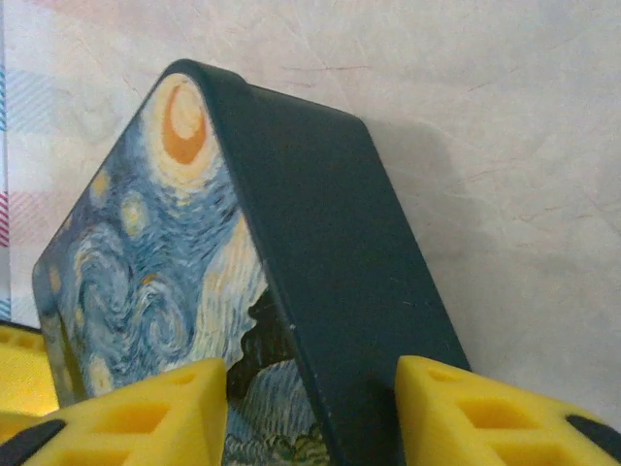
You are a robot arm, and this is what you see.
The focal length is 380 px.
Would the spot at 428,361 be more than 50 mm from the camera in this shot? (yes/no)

yes

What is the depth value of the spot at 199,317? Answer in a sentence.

In this image, the depth of the spot at 199,317 is roughly 100 mm.

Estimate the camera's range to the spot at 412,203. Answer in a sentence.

In this image, the depth of the spot at 412,203 is roughly 136 mm.

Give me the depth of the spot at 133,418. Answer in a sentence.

Measured from the camera, the spot at 133,418 is 72 mm away.

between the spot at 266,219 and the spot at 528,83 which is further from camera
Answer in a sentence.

Ranking the spot at 266,219 and the spot at 528,83 by depth, the farther comes out as the spot at 528,83.

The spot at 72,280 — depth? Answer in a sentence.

In camera coordinates, the spot at 72,280 has a depth of 157 mm.

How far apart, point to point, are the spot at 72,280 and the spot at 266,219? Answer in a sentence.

The spot at 266,219 lies at a distance from the spot at 72,280 of about 116 mm.

